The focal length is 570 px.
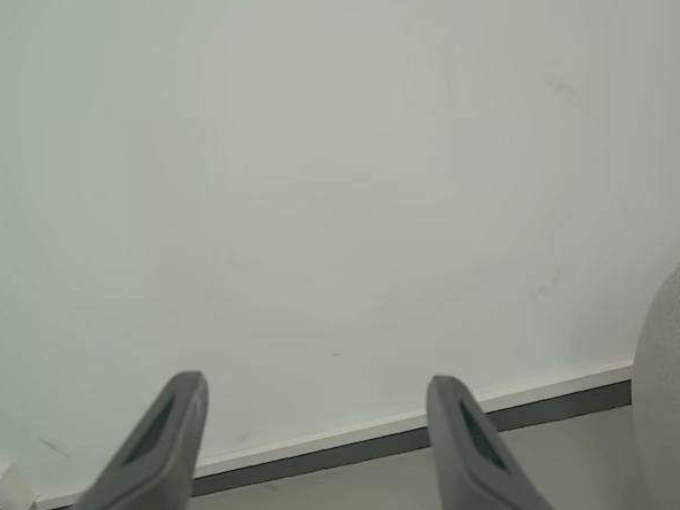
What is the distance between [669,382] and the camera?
39.1 cm

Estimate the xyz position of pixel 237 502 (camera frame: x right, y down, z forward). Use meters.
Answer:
(-0.169, 0.403, 0.856)

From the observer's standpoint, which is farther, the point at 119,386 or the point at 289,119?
the point at 119,386

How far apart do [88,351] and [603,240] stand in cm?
71.7

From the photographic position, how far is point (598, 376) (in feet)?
2.39

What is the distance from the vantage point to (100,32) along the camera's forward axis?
0.65m

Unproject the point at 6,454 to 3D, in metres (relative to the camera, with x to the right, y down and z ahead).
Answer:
(-0.592, 0.347, 0.917)

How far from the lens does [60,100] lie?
2.240 ft

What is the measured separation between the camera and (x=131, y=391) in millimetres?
832

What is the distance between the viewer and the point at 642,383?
0.45 metres

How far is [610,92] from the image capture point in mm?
616

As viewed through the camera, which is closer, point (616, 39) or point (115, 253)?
point (616, 39)

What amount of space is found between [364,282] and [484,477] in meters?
0.65

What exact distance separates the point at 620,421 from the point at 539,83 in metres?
0.44

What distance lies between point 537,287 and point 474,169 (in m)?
0.17

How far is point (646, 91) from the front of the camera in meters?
0.61

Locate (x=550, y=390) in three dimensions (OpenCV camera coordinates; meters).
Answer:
(0.284, 0.182, 0.742)

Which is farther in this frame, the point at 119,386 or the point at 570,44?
the point at 119,386

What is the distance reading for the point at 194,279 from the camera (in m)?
0.75

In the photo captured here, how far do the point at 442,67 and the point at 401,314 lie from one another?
29.4 cm

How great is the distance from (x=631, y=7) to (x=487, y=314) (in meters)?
0.35
